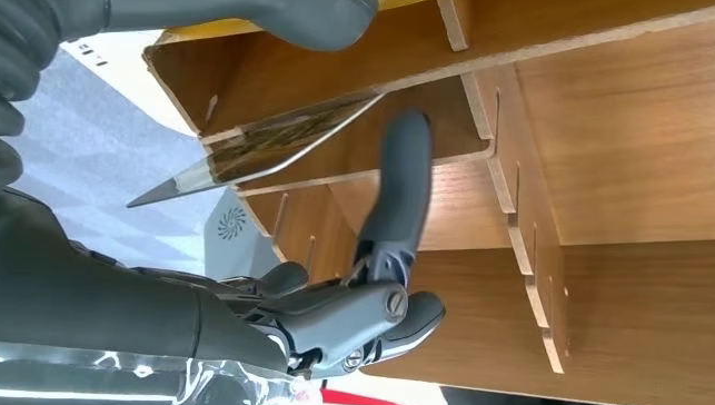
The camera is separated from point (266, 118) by six inches.
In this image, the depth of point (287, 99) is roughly six inches.
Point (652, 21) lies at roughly four inches from the camera.
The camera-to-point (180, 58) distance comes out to six inches.
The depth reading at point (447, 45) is five inches.
